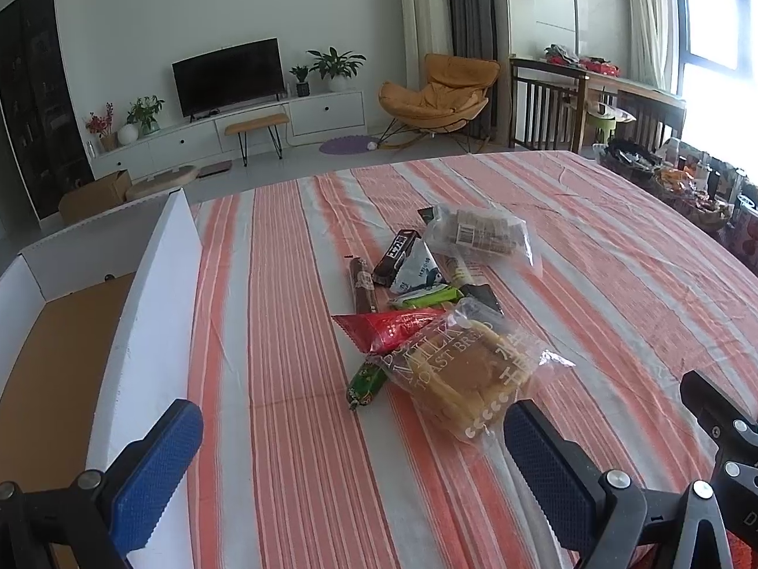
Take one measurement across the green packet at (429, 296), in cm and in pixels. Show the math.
True size ≈ 6.7 cm
Edges: (389, 305), (459, 290)
Size in pixels = √((459 − 389)² + (305 − 290)²) = 72 px
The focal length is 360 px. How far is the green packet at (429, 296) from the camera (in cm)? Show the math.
Distance from the camera = focal length × true size / size in pixels = 360 × 6.7 / 72 = 33.5 cm
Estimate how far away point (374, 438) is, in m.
0.246
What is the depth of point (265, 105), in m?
2.417
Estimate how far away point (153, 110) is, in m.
2.283
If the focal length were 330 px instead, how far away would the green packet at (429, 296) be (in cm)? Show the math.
Distance from the camera = focal length × true size / size in pixels = 330 × 6.7 / 72 = 30.7 cm
